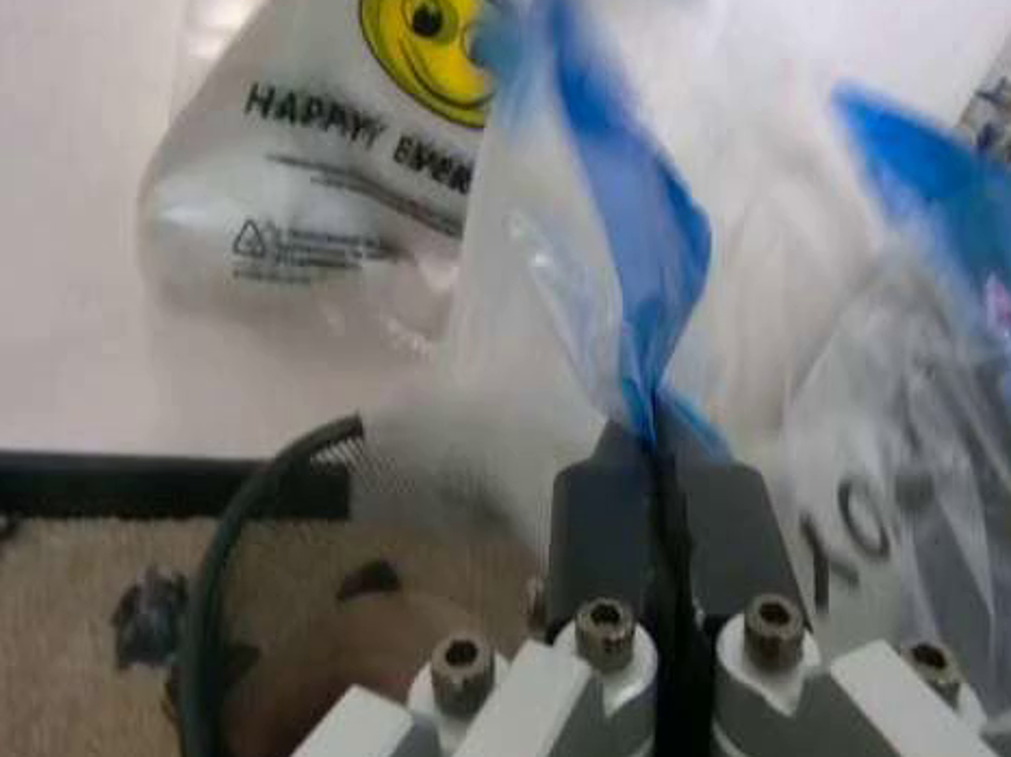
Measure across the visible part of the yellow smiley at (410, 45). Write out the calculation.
Physical size ≈ 6.3 cm
Endpoints: (369, 45), (476, 45)
Size in the image = 476 − 369 = 107 px
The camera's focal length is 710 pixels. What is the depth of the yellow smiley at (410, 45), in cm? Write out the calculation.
Distance from the camera = focal length × physical size ÷ size in the image = 710 × 6.3 ÷ 107 = 41.8 cm
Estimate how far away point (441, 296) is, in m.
0.51
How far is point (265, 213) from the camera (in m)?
0.43
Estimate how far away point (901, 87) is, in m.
0.62
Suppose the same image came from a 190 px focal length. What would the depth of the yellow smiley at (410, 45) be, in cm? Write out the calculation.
Distance from the camera = focal length × physical size ÷ size in the image = 190 × 6.3 ÷ 107 = 11.2 cm
